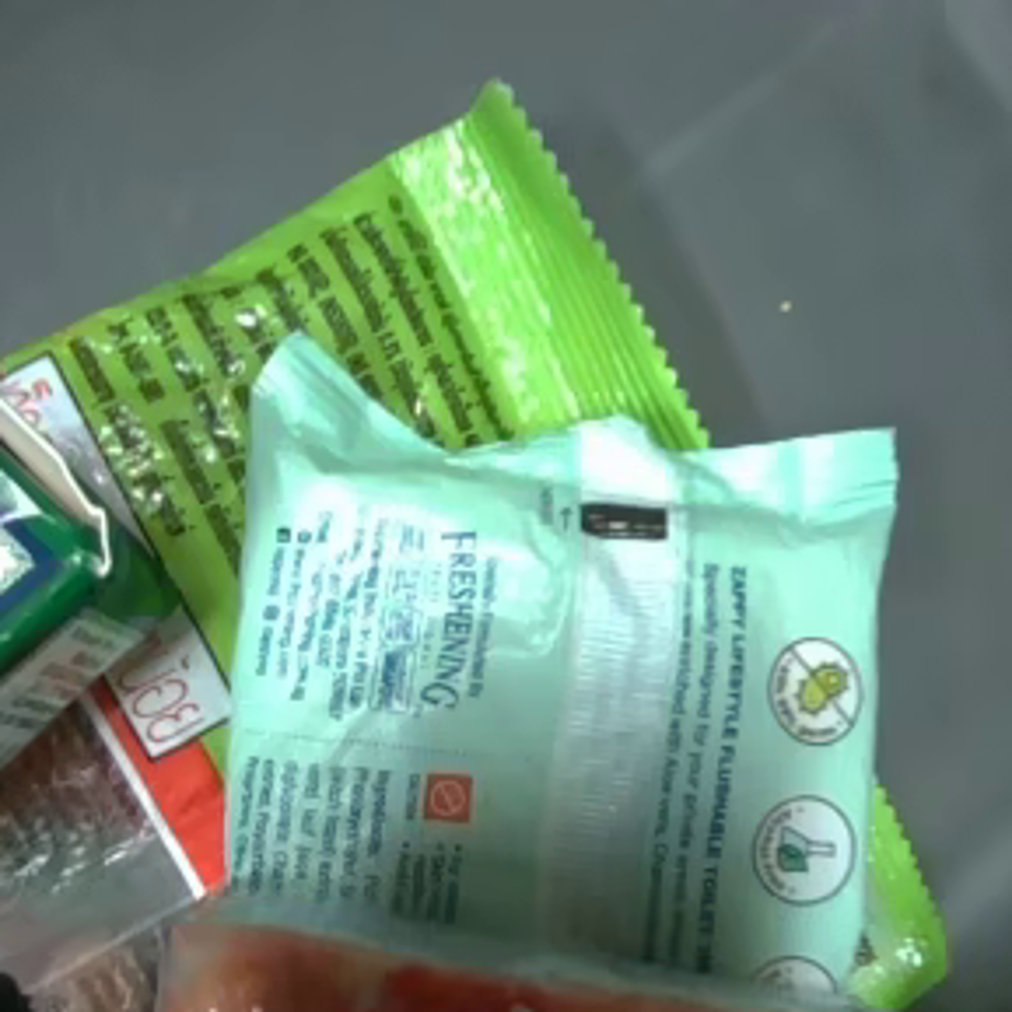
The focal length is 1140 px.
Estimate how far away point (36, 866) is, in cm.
13.6
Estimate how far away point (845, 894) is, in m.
0.12
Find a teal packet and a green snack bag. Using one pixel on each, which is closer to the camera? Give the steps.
Teal packet: at (551, 740), depth ≈ 11.9 cm
Green snack bag: at (442, 274), depth ≈ 14.7 cm
Depths: 11.9 < 14.7
Answer: teal packet
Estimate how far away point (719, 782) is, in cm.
12.0
